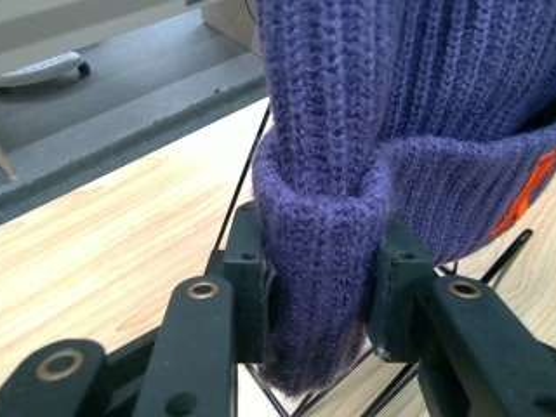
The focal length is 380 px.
### Please tell me the depth of the spot at x=19, y=355 as seen from the camera.
11.7 inches

### How far is the spot at x=197, y=214 from me, looking through this camera?
15.3 inches

### What's the depth to the spot at x=247, y=344?
3.1 inches

